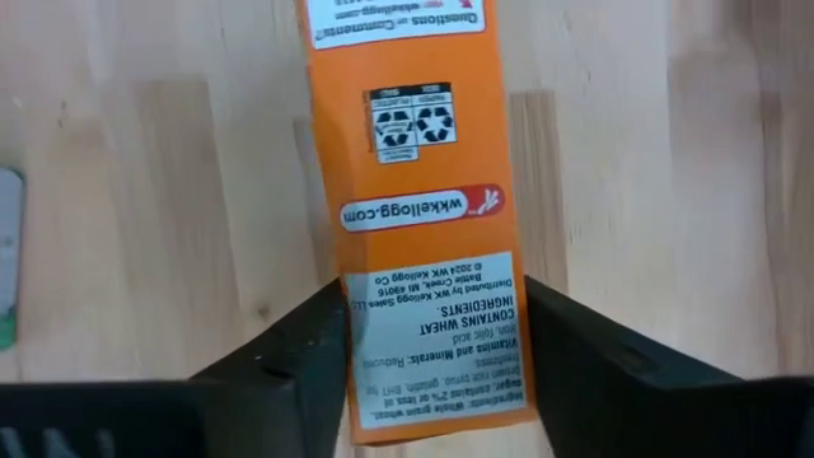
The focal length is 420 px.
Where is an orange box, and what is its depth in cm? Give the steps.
Location: (402, 55)
Endpoints: (333, 222), (512, 204)
Size in pixels = √((512 − 333)² + (222 − 204)²) = 180 px
Physical size ≈ 3.8 cm
Distance = focal length × physical size ÷ size in pixels = 420 × 3.8 ÷ 180 = 8.9 cm
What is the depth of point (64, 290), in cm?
16.5
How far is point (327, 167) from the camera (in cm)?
8.7
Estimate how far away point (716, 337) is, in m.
0.168
